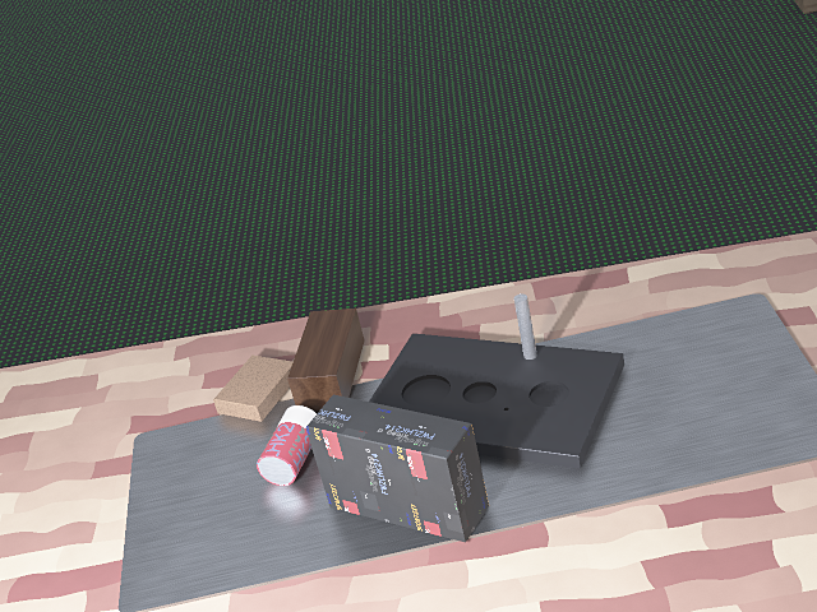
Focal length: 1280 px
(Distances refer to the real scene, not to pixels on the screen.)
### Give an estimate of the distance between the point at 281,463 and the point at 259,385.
121 mm.

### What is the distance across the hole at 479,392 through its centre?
28 mm.

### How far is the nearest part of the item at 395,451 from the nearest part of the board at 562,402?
40 mm.

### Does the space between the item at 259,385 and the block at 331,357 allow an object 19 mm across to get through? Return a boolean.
False

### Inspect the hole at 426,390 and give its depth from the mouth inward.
4 mm.

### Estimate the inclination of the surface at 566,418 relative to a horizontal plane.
0°.

